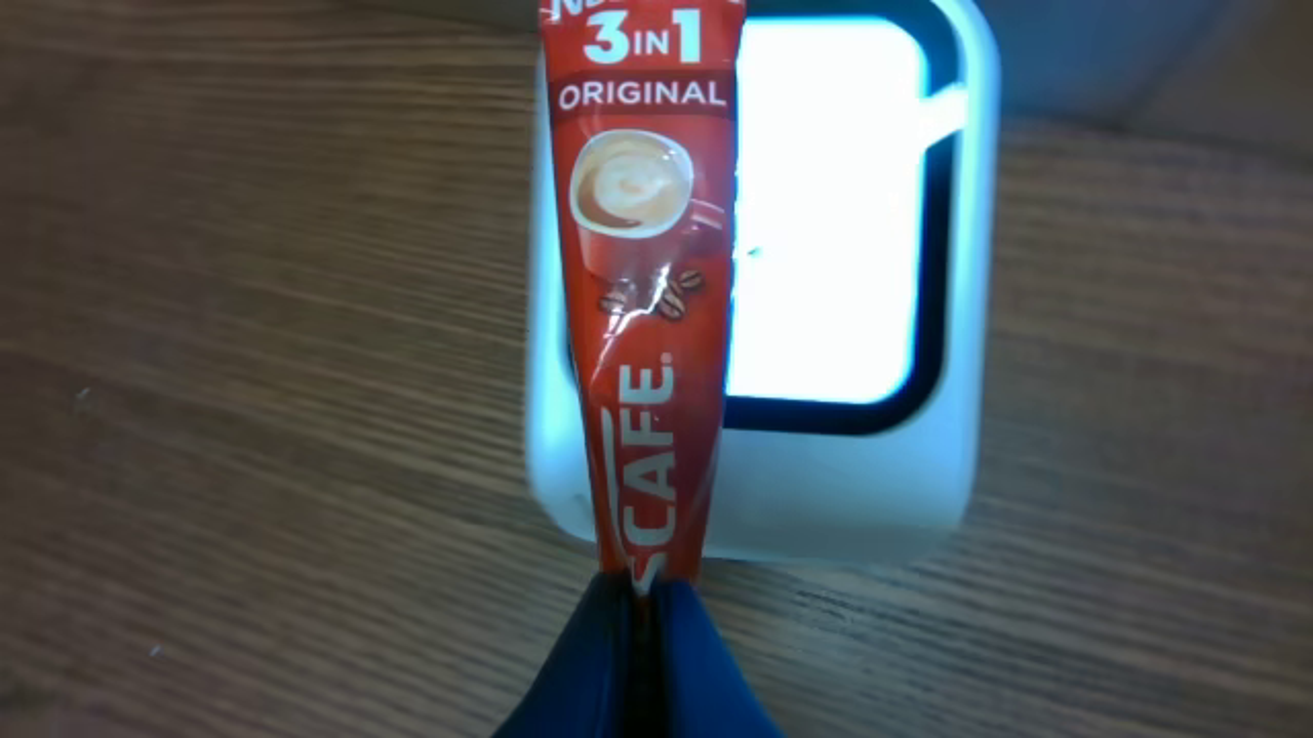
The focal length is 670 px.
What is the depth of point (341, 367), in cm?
21.2
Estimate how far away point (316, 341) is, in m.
0.21
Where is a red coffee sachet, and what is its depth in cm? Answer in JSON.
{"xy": [641, 52], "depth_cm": 8.5}
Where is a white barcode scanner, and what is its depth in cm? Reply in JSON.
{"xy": [868, 72], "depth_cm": 13.2}
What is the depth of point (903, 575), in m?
0.17
